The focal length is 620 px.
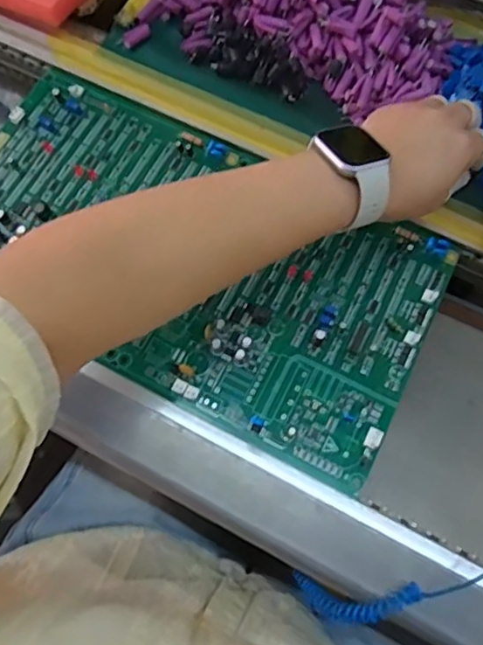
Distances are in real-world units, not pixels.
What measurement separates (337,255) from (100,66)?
247mm

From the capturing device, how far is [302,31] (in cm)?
46.3

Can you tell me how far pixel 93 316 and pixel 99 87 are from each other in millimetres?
254

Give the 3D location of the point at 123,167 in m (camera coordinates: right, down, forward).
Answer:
(-0.090, -0.119, 0.468)

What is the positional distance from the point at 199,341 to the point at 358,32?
263mm

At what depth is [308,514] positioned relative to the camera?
38.6 cm

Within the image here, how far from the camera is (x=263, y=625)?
0.425 metres

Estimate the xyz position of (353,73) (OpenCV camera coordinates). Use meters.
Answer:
(0.087, -0.192, 0.457)

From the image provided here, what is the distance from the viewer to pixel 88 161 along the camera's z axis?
47.1 cm

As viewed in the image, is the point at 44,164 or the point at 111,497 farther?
the point at 111,497

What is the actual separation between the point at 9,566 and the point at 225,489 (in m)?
0.143

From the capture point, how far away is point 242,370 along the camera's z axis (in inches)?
16.52

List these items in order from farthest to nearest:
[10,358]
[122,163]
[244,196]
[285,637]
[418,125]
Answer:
1. [122,163]
2. [285,637]
3. [418,125]
4. [244,196]
5. [10,358]

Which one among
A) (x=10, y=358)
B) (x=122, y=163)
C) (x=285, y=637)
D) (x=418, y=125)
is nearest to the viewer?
(x=10, y=358)

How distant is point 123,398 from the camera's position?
41.4 centimetres

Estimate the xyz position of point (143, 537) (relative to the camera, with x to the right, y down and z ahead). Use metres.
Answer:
(-0.072, 0.159, 0.494)

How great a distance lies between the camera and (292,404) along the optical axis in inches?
16.24

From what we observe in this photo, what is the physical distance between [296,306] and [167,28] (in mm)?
258

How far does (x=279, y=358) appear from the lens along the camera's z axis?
42.1 centimetres

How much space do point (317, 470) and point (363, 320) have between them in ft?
0.338

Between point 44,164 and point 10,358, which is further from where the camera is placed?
point 44,164

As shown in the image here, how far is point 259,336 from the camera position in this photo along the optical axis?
1.393 ft

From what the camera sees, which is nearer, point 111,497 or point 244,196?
point 244,196
